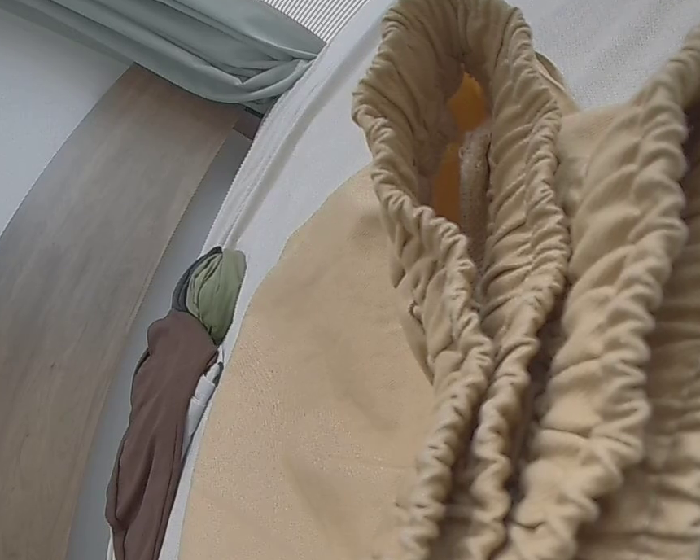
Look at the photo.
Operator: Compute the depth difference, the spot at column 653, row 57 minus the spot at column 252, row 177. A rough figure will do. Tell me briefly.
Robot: Estimated -84 cm.
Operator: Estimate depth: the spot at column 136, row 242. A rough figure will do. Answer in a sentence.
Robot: The spot at column 136, row 242 sits about 107 cm away.
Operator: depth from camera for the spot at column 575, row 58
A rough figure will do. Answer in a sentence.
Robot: It's roughly 16 cm from the lens.
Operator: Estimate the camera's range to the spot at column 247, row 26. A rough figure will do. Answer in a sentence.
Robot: I'd estimate 119 cm.
